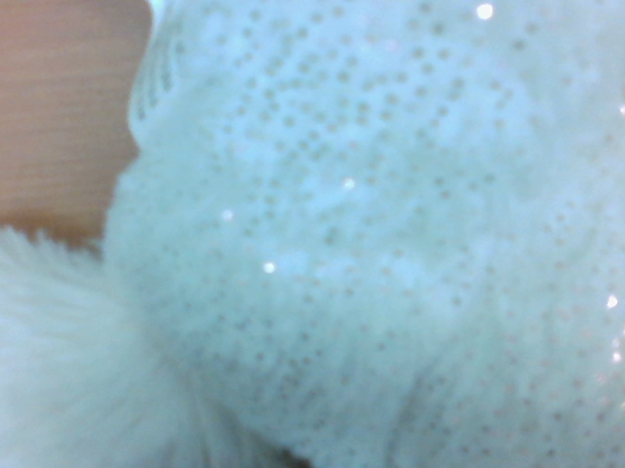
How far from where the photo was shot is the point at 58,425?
4.95 inches

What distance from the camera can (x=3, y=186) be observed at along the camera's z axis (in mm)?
135

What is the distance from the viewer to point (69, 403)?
0.411ft

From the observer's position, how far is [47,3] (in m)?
0.130

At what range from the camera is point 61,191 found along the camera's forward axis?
0.442 feet

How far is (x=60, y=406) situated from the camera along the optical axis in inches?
4.93

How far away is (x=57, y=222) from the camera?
0.445 feet

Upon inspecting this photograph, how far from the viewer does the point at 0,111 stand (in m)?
0.133

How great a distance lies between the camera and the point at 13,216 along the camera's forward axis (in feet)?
0.444
